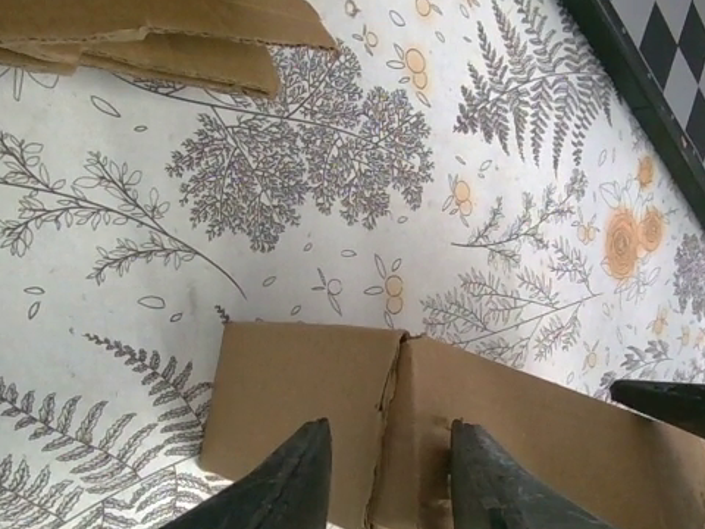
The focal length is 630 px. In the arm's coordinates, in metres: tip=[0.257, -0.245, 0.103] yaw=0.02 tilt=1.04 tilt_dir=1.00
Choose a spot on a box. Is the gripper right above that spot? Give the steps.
Box: pixel (388, 381)
Where the gripper would land: (388, 436)
Error right in the picture ~ 0.004 m
Error up in the picture ~ 0.012 m
Picture right, in the arm's axes = (cos(yaw), sin(yaw)) = (cos(0.02), sin(0.02)) = (1.000, 0.020)
Picture up, in the arm's axes = (-sin(yaw), cos(yaw)) = (-0.020, 1.000)
Move = error right * picture right + error up * picture up = 0.004 * (1.000, 0.020) + 0.012 * (-0.020, 1.000) = (0.004, 0.012) m
Goal = tip + move = (0.257, -0.245) + (0.004, 0.012) = (0.261, -0.233) m
Length of the move = sqrt(0.004**2 + 0.012**2) = 0.013 m
Lined up (within 0.02 m)? 0.013 < 0.02, so yes
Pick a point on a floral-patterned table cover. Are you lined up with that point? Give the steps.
Floral-patterned table cover: pixel (38, 222)
Where the gripper would land: (388, 436)
Error right in the picture ~ -0.051 m
Error up in the picture ~ 0.054 m
Picture right, in the arm's axes = (cos(yaw), sin(yaw)) = (cos(0.02), sin(0.02)) = (1.000, 0.020)
Picture up, in the arm's axes = (-sin(yaw), cos(yaw)) = (-0.020, 1.000)
Move = error right * picture right + error up * picture up = -0.051 * (1.000, 0.020) + 0.054 * (-0.020, 1.000) = (-0.052, 0.053) m
Goal = tip + move = (0.257, -0.245) + (-0.052, 0.053) = (0.205, -0.192) m
Length of the move = sqrt((-0.052)**2 + 0.053**2) = 0.074 m
Lined up (within 0.02 m)? 0.074 >= 0.02, so no
